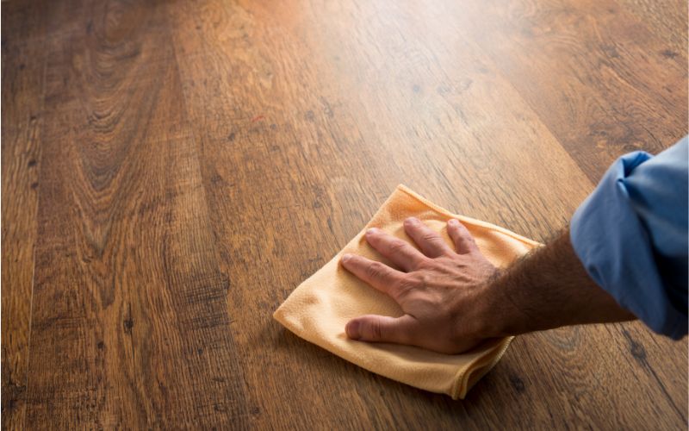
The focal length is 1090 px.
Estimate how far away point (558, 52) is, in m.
1.610
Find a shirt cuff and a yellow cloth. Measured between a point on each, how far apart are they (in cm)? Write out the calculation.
Shirt cuff: pixel (623, 250), depth ~ 94.4 cm
Yellow cloth: pixel (361, 299), depth ~ 127.3 cm
Gap across the image ~ 23.2 cm
Depth gap = 127.3 - 94.4 = 32.9 cm
Total distance = sqrt(gap across the image**2 + depth gap**2) = sqrt(23.2**2 + 32.9**2) = 40.3 cm
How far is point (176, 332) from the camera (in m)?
1.288
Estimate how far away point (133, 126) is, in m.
1.608
